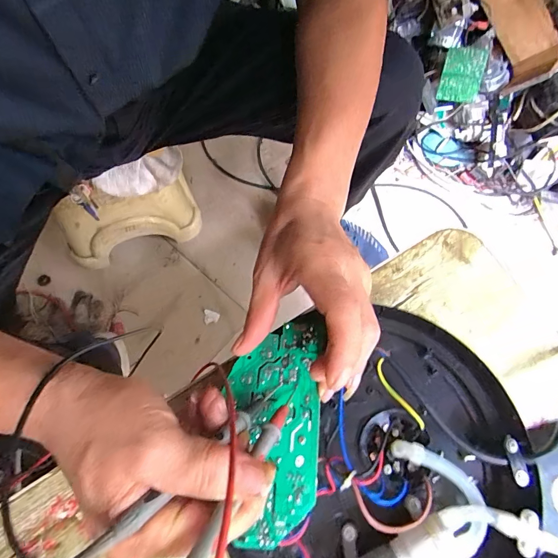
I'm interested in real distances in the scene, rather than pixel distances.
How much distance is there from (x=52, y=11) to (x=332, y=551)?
1.360 ft

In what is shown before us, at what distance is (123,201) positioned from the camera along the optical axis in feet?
2.22

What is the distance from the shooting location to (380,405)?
0.30m

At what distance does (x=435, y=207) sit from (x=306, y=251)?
813 millimetres

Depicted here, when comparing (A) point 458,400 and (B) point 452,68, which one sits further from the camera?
(B) point 452,68

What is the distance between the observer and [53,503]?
0.948 ft

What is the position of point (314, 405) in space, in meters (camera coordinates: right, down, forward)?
(0.026, 0.092, 0.278)

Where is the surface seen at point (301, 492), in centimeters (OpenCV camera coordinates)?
(1.6, 14.3, 25.9)

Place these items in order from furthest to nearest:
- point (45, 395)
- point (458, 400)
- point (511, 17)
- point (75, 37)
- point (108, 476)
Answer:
point (511, 17)
point (458, 400)
point (75, 37)
point (45, 395)
point (108, 476)

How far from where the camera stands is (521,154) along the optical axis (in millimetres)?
892

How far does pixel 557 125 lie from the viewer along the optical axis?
85.6cm

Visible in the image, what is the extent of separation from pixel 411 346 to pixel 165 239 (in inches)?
26.90

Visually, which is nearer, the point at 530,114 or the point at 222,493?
the point at 222,493

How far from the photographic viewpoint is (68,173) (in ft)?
1.50

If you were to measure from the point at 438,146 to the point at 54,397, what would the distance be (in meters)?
1.04

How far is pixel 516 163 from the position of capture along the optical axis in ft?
2.99

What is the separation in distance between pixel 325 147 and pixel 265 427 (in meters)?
0.22

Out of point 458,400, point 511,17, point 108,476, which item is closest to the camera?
point 108,476

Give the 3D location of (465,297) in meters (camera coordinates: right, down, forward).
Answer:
(0.183, 0.017, 0.359)

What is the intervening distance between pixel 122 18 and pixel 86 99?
0.07 metres

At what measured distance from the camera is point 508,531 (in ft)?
0.81

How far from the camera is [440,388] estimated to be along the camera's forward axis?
303 mm
